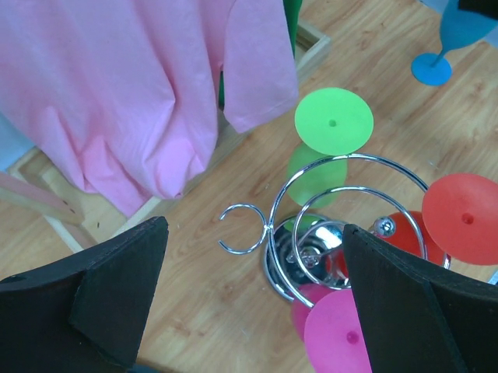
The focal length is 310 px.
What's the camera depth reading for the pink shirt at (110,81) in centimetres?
39.7
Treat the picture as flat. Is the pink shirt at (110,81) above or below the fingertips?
above
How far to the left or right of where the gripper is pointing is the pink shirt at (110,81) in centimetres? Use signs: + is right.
-19.5
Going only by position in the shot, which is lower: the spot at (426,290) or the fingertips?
the spot at (426,290)
